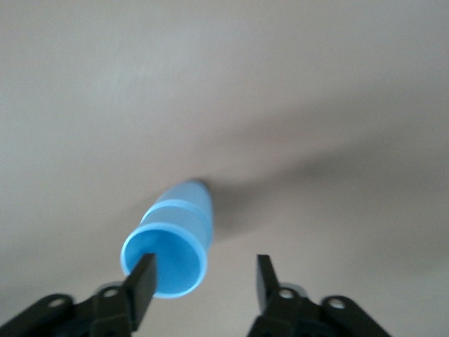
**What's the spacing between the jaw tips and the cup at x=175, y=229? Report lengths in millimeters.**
75 millimeters

